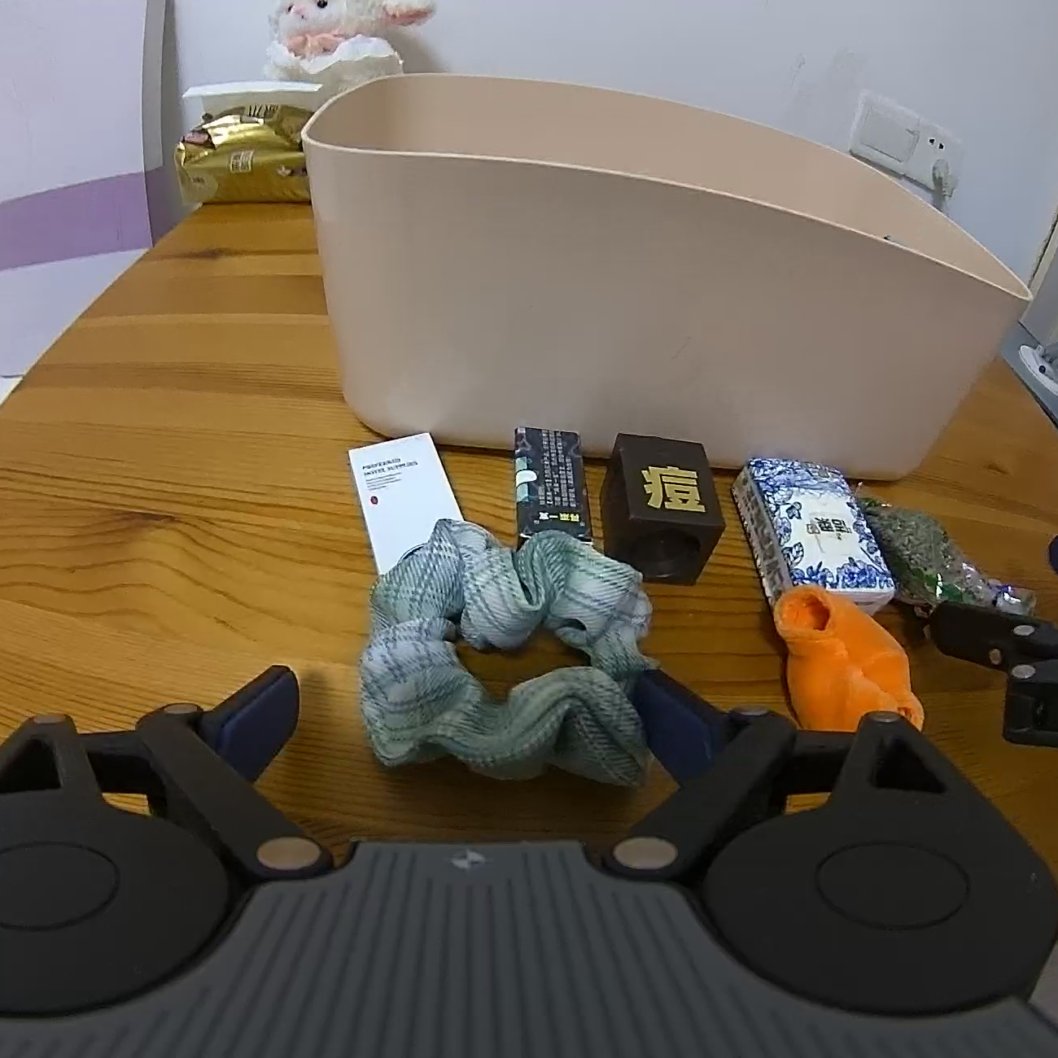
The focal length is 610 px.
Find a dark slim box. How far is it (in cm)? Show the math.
Pixel: (552, 487)
Endpoints: (515, 487), (584, 485)
Apparent span = sqrt((584 - 515)**2 + (487 - 485)**2) = 69 px
Real span ~ 2.3 cm
Depth = focal length * real span / apparent span = 610 * 2.3 / 69 = 20.3 cm
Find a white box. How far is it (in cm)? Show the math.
Pixel: (398, 500)
Endpoints: (362, 512), (452, 489)
Apparent span = sqrt((452 - 362)**2 + (512 - 489)**2) = 93 px
Real span ~ 3.0 cm
Depth = focal length * real span / apparent span = 610 * 3.0 / 93 = 19.7 cm
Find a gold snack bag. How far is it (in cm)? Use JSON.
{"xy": [239, 159], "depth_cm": 39.5}
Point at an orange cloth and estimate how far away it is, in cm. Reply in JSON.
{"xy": [845, 659], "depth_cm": 15.6}
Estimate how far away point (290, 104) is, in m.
0.381
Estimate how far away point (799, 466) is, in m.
0.213
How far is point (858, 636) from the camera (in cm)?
15.9
